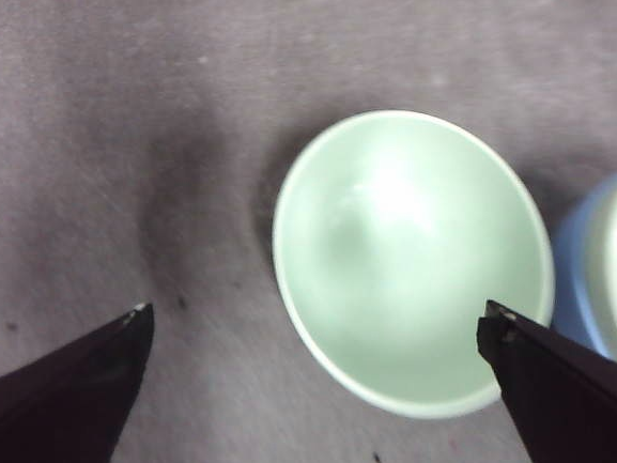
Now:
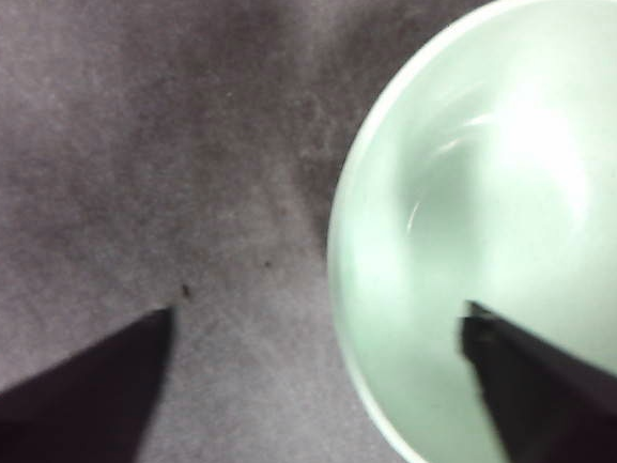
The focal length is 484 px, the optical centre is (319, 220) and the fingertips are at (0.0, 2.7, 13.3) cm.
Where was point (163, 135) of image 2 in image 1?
[170, 201]
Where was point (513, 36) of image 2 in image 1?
[370, 137]
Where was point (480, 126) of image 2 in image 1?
[361, 192]
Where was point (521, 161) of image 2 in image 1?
[390, 214]
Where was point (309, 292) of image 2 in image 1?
[266, 304]
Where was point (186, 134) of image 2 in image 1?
[185, 200]
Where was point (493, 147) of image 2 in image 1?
[372, 204]
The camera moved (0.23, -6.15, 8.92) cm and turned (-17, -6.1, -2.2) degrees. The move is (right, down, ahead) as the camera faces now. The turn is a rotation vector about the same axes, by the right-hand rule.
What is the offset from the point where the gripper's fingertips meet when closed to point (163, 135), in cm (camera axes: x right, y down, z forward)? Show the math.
In image 1: (170, 201)
Lens distortion: small
Corrected for the turn = (170, 201) rotated by (17, 6.1, 2.2) degrees = (222, 48)
Disparity in y = 48 - 135 = -87 px
Pixels from centre = 48 - 220 = -172 px
Depth = (focal length * move down - pixels from centre * move ahead) / disparity = (484 * (-6.15) - (-172) * 8.92) / (-87) = (-2976.6 - (-1534.24)) / (-87) = -1442.36 / (-87) = 16.6 cm
Right of the camera = (x - centre x) * depth / focal length = (163 - 319) * 16.6 / 484 = -5.4 cm
Down from the camera = (y - centre y) * depth / focal length = (135 - 220) * 16.6 / 484 = -2.9 cm
Offset = (right, down, depth) - fingertips = (-5.4, -2.9, 16.6) - (0.0, 2.7, 13.3) = (-5.4, -5.6, 3.3) cm
Is that point where the fingertips would close? no
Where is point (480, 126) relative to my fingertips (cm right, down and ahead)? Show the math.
In image 1: (361, 192)
Lens distortion: small
Corrected for the turn = (361, 192) rotated by (17, 6.1, 2.2) degrees = (423, 42)
Disparity in y = 42 - 126 = -84 px
Pixels from centre = 42 - 220 = -178 px
Depth = (focal length * move down - pixels from centre * move ahead) / disparity = (484 * (-6.15) - (-178) * 8.92) / (-84) = (-2976.6 - (-1587.76)) / (-84) = -1388.84 / (-84) = 16.5 cm
Right of the camera = (x - centre x) * depth / focal length = (480 - 319) * 16.5 / 484 = 5.5 cm
Down from the camera = (y - centre y) * depth / focal length = (126 - 220) * 16.5 / 484 = -3.2 cm
Offset = (right, down, depth) - fingertips = (5.5, -3.2, 16.5) - (0.0, 2.7, 13.3) = (5.5, -5.9, 3.2) cm
Is that point where the fingertips would close? no
